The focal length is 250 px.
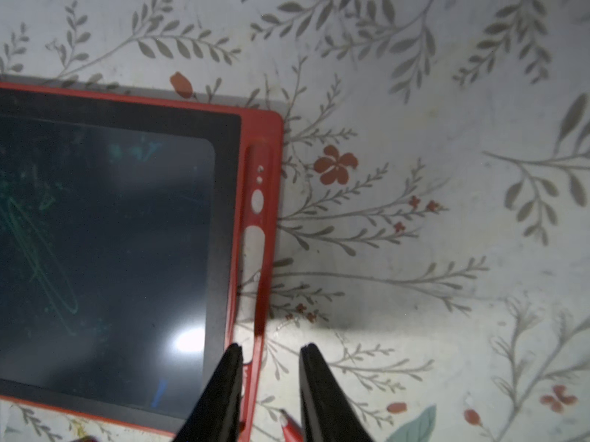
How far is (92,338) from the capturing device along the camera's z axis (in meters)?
0.108

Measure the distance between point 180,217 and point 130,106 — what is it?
0.140 feet

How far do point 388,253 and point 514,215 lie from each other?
0.045 meters

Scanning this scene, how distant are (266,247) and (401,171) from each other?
57 millimetres

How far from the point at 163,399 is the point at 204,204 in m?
0.092

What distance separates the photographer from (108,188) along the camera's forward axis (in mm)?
94

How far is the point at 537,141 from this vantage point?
0.090 m

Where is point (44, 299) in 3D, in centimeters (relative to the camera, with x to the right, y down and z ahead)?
(-11.5, 3.4, 10.5)

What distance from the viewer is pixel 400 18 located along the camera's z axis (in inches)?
3.26

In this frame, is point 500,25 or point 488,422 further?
point 488,422

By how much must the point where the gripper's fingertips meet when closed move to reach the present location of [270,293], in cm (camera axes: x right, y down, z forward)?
(-0.3, -2.1, 0.8)

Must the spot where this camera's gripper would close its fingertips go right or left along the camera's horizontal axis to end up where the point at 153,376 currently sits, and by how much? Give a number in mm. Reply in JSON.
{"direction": "left", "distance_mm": 59}

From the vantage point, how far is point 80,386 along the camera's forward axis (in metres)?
0.114

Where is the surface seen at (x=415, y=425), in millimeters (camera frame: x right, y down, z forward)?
(53, 84, 116)

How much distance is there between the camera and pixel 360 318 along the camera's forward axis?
0.346 feet

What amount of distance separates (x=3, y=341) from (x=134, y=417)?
7.3cm

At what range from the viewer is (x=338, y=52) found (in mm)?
85

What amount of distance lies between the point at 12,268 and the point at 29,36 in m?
0.092

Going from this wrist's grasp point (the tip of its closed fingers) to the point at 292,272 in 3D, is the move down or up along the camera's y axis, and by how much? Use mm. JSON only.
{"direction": "up", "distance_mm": 30}

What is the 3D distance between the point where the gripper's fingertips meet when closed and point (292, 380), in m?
0.025

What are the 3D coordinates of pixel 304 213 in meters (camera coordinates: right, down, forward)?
(0.003, -0.003, 0.097)

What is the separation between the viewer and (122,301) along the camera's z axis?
104 mm

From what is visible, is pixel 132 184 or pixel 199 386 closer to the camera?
pixel 132 184

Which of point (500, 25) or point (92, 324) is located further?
point (92, 324)

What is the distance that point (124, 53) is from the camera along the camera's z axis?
0.282 feet
